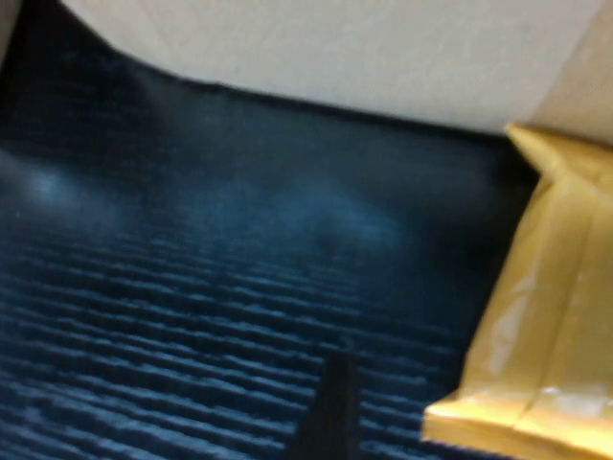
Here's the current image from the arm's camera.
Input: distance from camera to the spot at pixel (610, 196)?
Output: The z-distance from the camera to the spot at pixel (610, 196) is 14.6 centimetres.
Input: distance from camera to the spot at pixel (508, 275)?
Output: The z-distance from the camera to the spot at pixel (508, 275) is 15.4 centimetres.
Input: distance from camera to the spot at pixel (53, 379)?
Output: The z-distance from the camera to the spot at pixel (53, 379) is 17.4 centimetres.
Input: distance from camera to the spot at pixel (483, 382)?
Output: The z-distance from the camera to the spot at pixel (483, 382) is 14.7 centimetres.
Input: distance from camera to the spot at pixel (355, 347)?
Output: The z-distance from the camera to the spot at pixel (355, 347) is 16.8 centimetres.
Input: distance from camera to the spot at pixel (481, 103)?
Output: The z-distance from the camera to the spot at pixel (481, 103) is 15.9 centimetres.
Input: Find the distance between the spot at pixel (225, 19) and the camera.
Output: The estimated depth of the spot at pixel (225, 19) from the camera is 14.5 centimetres.
